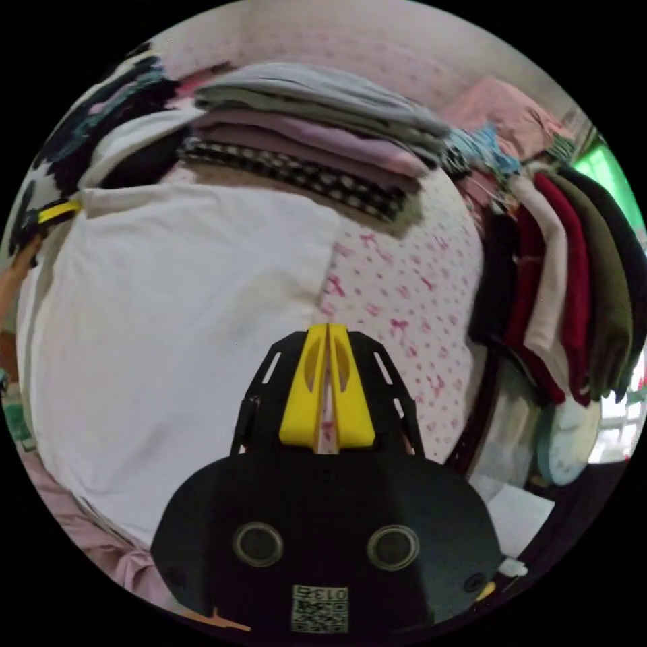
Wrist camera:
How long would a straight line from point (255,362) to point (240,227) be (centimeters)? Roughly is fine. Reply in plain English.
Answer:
The vector from point (255,362) to point (240,227) has a length of 18 centimeters.
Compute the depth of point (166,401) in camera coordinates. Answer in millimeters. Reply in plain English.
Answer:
Measured from the camera, point (166,401) is 170 millimeters away.
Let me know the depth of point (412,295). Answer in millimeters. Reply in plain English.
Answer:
Along the camera's viewing axis, point (412,295) is 264 millimeters out.
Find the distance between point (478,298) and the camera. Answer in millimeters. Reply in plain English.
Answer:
In this image, the depth of point (478,298) is roughly 283 millimeters.
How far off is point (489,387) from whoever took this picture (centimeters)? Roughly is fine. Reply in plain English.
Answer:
In camera coordinates, point (489,387) has a depth of 27 centimeters.
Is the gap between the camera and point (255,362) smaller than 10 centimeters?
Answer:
No.
